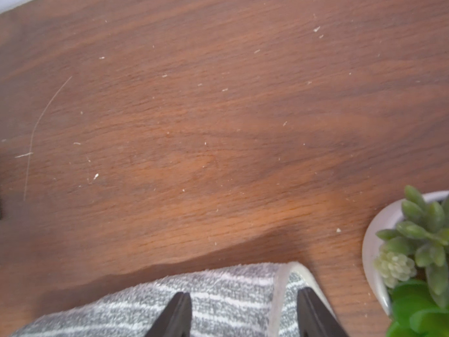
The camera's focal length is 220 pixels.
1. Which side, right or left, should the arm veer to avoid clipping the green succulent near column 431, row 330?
left
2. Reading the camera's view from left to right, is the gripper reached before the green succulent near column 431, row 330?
yes
